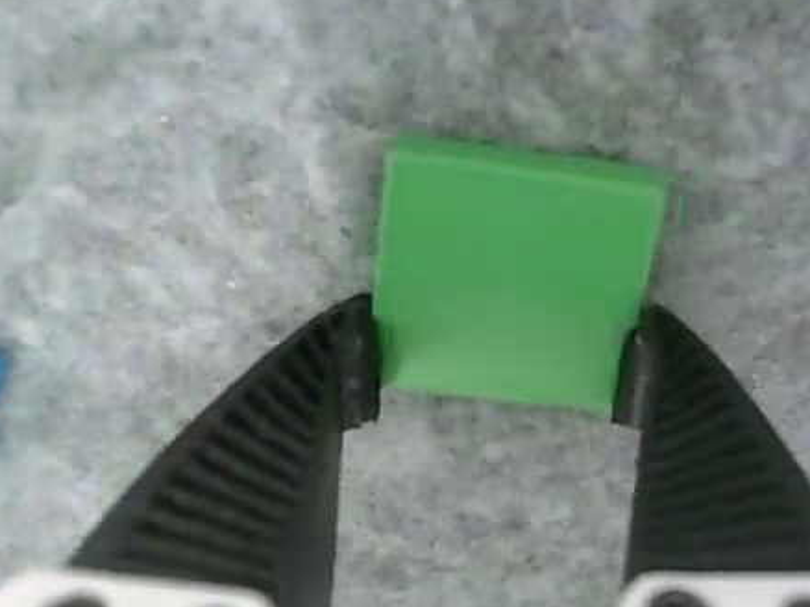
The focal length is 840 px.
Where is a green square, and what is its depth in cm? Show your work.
Pixel: (520, 261)
Endpoints: (375, 257), (647, 293)
Span in the image = sqrt((647 - 375)**2 + (293 - 257)**2) = 274 px
Real span ~ 3.7 cm
Depth = focal length * real span / span in the image = 840 * 3.7 / 274 = 11.3 cm
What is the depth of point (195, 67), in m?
0.113
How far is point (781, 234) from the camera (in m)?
0.121
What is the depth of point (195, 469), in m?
0.090
